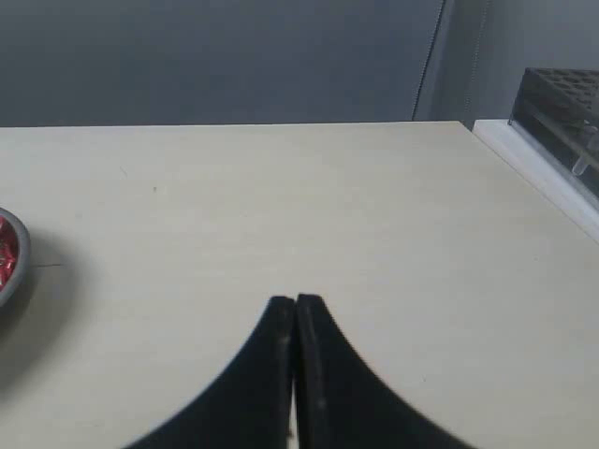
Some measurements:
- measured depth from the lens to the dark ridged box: 556 millimeters.
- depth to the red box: Red box not found.
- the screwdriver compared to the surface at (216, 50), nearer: Can't see any screwdriver.
